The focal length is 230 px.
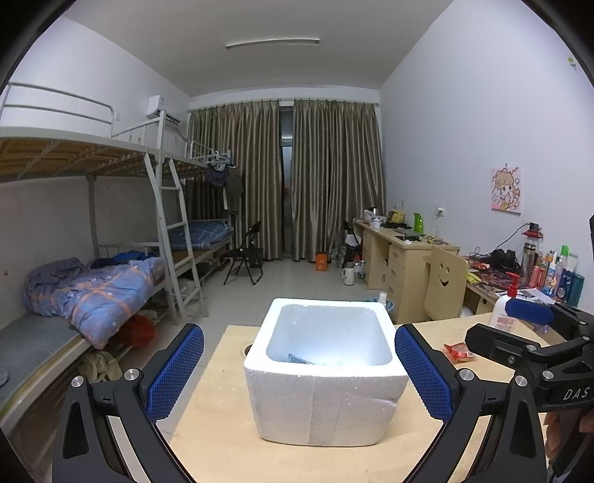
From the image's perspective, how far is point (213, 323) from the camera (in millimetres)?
1908

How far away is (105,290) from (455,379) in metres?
1.409

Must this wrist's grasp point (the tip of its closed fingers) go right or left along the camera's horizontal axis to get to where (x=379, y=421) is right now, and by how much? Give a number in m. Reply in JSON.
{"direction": "right", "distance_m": 0.100}

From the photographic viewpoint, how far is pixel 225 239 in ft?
10.808

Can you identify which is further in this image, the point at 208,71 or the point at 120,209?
the point at 208,71

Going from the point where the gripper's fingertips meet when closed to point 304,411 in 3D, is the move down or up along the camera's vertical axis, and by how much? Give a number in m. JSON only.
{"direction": "down", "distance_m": 0.140}

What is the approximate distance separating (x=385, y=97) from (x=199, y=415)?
4207 mm

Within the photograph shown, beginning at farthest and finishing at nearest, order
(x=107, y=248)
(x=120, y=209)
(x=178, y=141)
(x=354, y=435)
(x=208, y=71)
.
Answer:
1. (x=178, y=141)
2. (x=208, y=71)
3. (x=120, y=209)
4. (x=107, y=248)
5. (x=354, y=435)

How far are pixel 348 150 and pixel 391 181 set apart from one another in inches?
33.66

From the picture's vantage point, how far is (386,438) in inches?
9.71

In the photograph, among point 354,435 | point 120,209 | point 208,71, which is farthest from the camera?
point 208,71

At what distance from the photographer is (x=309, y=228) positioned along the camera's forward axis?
11.939ft

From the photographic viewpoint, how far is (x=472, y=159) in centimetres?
131.3

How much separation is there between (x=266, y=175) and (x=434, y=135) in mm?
2558

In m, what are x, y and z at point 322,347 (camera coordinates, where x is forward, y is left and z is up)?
(0.371, -0.040, -0.153)

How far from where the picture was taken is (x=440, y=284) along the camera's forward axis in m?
1.072

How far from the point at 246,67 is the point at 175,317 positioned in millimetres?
3468

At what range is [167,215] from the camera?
3067mm

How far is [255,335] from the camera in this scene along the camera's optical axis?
1.765 ft

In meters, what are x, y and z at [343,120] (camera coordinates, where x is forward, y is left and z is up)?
(3.217, -0.735, 2.275)

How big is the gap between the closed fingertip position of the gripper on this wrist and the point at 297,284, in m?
2.735

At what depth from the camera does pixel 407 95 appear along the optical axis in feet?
7.163

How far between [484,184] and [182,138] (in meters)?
4.216

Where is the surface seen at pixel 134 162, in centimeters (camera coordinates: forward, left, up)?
(150.7, 145.4, 85.1)

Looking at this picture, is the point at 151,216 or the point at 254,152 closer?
the point at 151,216

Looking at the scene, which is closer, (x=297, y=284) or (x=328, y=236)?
(x=297, y=284)

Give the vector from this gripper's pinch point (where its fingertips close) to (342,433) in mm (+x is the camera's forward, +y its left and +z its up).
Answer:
(99, -57, -191)
